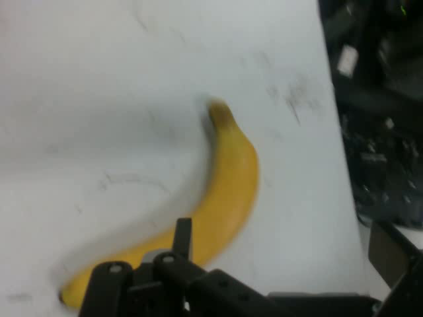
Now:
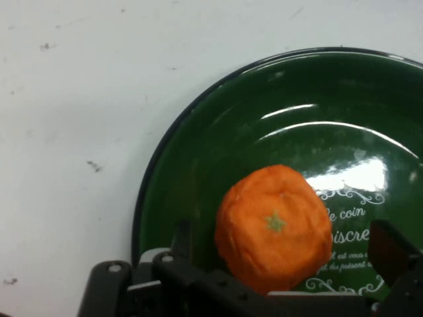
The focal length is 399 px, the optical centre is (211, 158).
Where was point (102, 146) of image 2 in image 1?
out of view
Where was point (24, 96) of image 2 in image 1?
out of view
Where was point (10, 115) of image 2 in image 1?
out of view
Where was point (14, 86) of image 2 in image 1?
out of view
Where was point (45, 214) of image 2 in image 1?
out of view
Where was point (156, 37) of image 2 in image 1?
out of view
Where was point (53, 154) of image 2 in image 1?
out of view
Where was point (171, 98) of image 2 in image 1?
out of view
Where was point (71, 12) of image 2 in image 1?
out of view
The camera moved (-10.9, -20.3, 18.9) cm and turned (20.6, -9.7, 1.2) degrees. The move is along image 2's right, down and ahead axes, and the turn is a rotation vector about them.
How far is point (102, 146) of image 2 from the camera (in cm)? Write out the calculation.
Match in image 1: out of view, so can't triangulate
Depth ≈ 25.9 cm
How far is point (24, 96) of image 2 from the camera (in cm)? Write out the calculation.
Match in image 1: out of view, so can't triangulate
Depth ≈ 27.5 cm
